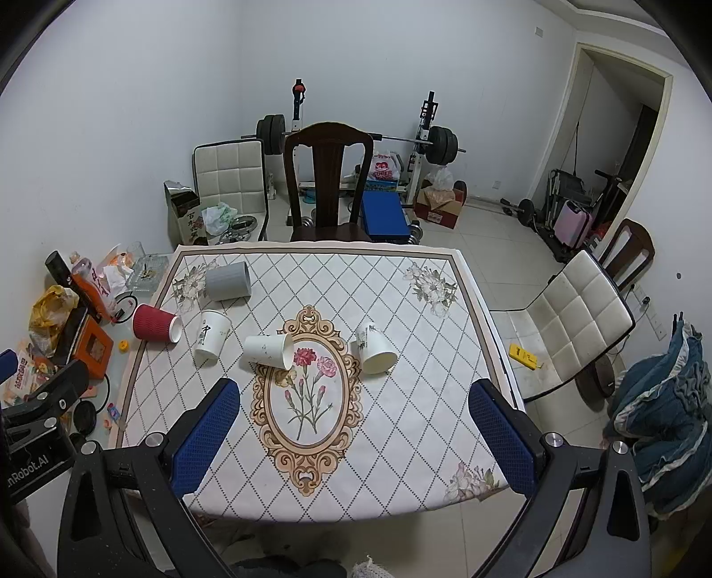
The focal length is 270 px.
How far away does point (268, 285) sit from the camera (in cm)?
67.7

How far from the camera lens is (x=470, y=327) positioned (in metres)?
0.650

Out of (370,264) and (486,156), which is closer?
(370,264)

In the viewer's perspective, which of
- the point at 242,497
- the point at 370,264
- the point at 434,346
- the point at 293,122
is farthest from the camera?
the point at 293,122

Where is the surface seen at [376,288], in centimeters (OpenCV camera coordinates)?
(5.6, -3.4, 70.4)

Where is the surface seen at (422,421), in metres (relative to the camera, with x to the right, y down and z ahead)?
(0.134, 0.234, 0.490)

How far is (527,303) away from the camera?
1751mm

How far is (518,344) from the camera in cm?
99.1

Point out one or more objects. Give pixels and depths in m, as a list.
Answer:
- white cup (268, 351): 0.494 m
- barbell rack (423, 124): 1.774 m
- grey cup (228, 280): 0.585 m
- white padded chair (565, 320): 0.884 m
- red ribbed cup (157, 323): 0.493 m

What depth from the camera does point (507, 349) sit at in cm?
97.7

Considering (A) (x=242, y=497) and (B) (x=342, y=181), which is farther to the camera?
(B) (x=342, y=181)

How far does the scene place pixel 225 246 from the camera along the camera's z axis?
75.7cm

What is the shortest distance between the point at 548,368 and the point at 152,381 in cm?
134.3

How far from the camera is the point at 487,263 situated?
1.986 meters

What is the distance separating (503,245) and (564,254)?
0.729m

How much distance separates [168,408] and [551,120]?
3441mm

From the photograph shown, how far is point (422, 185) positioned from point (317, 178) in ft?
4.287

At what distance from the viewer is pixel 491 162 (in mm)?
2256
